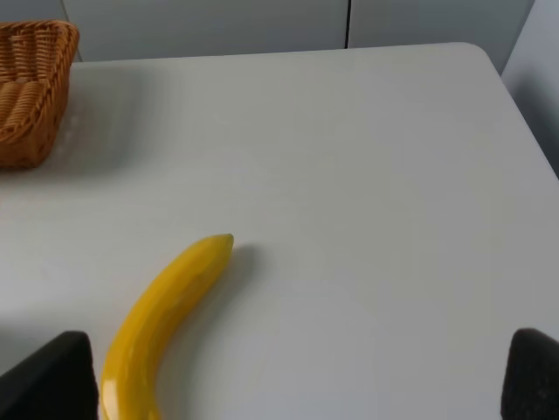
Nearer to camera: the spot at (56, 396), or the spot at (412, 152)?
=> the spot at (56, 396)
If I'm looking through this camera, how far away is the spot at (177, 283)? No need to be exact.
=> around 40 centimeters
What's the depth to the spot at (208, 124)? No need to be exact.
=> around 57 centimeters
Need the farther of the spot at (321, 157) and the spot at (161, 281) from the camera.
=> the spot at (321, 157)
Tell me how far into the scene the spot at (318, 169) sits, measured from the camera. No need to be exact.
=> around 52 centimeters
